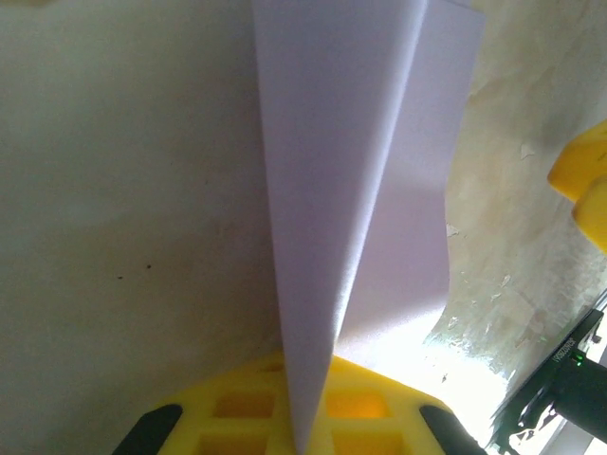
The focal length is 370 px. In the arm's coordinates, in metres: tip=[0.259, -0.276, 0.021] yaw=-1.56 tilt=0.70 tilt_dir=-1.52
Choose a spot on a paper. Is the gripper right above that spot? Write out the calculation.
Paper: at (350, 171)
Going straight down, the gripper lands at: (284, 352)
Gap right in the image: about 0.007 m
Gap up in the image: about 0.051 m
Image right, in the arm's axes = (cos(yaw), sin(yaw)) = (cos(-1.56), sin(-1.56)) = (0.011, -1.000)
Image up, in the arm's axes = (-sin(yaw), cos(yaw)) = (1.000, 0.011)
Move = gap right * image right + gap up * image up = 0.007 * (0.011, -1.000) + 0.051 * (1.000, 0.011) = (0.051, -0.006) m
New position = tip + move = (0.259, -0.276) + (0.051, -0.006) = (0.310, -0.282) m
Distance to move = sqrt(0.051^2 + (-0.006)^2) = 0.051 m
Lined up (within 0.02 m)? 0.051 >= 0.02, so no
